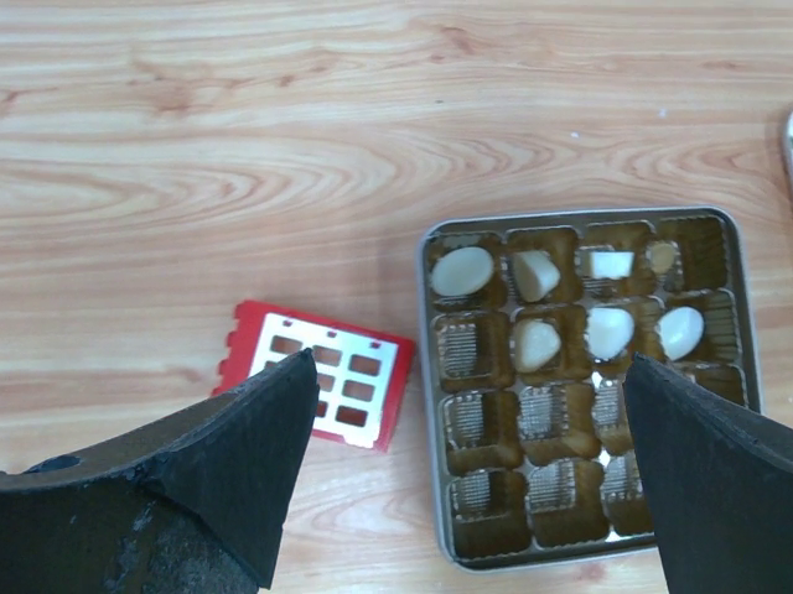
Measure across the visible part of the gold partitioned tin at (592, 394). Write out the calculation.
True size ~ 18.4 cm
Edges: (576, 212), (607, 555)
Apparent size = sqrt((607 - 576)**2 + (555 - 212)**2) = 344 px
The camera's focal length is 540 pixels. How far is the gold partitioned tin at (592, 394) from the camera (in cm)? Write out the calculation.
Depth = focal length * true size / apparent size = 540 * 18.4 / 344 = 28.9 cm
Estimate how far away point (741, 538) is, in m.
0.086
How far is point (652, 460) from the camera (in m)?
0.127
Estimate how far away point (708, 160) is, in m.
0.362
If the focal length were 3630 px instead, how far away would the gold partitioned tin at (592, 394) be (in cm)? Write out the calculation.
Depth = focal length * true size / apparent size = 3630 * 18.4 / 344 = 194.2 cm
